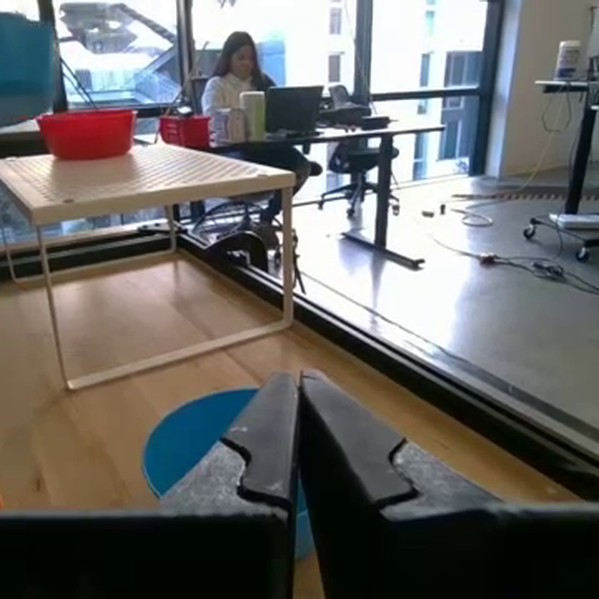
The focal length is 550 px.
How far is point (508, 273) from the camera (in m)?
2.794
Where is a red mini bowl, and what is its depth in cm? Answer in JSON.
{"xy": [85, 135], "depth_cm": 61.7}
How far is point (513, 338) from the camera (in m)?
2.161
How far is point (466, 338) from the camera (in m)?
2.174
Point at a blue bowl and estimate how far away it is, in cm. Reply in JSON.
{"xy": [193, 426], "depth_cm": 33.4}
